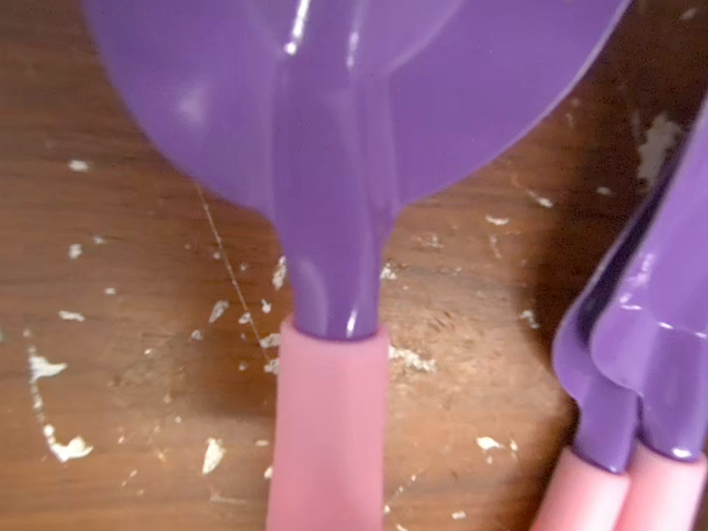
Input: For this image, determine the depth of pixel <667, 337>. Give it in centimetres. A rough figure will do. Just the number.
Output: 13
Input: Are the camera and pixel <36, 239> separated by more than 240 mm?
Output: No
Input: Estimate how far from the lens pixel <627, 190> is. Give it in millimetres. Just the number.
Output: 125
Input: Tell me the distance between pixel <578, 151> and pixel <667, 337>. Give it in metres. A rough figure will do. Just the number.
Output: 0.05
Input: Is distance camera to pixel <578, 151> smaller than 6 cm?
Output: No
